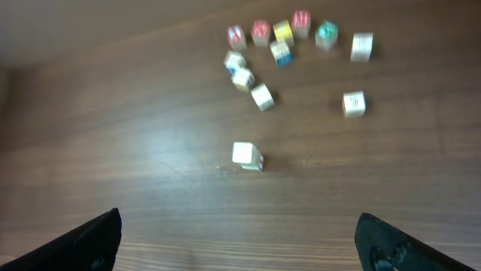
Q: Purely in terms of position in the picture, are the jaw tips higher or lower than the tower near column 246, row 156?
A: Lower.
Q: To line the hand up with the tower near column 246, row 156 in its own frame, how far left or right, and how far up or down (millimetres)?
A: 12 millimeters to the right and 116 millimeters down.
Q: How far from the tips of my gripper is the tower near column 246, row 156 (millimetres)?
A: 281 millimeters.
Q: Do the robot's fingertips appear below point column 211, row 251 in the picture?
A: No.
